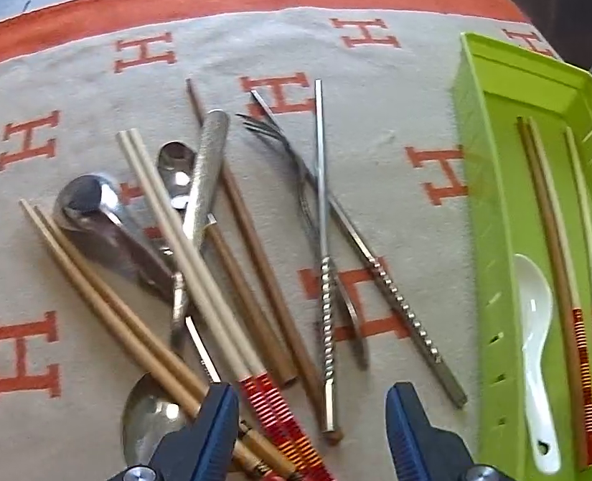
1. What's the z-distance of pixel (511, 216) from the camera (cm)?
Approximately 24.9 cm.
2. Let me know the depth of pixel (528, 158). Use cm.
Approximately 27.3 cm.
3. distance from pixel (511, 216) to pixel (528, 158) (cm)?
Approximately 5.6 cm.
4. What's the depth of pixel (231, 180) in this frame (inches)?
Approximately 9.5 in.
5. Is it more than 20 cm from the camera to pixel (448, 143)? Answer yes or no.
Yes.
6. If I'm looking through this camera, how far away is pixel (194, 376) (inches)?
Approximately 7.2 in.
